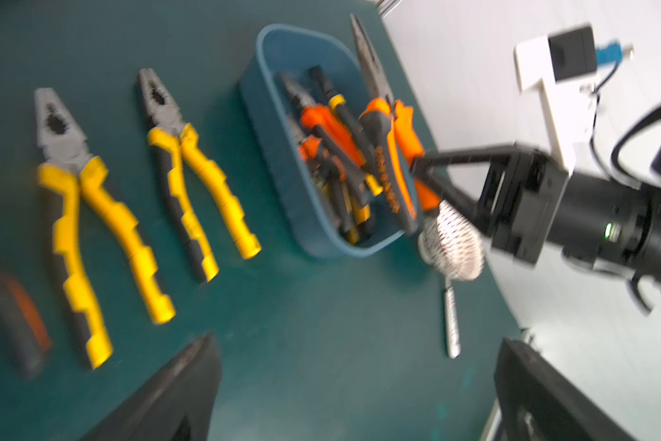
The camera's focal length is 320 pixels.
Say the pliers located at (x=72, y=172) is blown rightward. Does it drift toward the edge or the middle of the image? The middle.
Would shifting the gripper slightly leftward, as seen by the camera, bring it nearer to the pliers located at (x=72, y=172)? Yes.
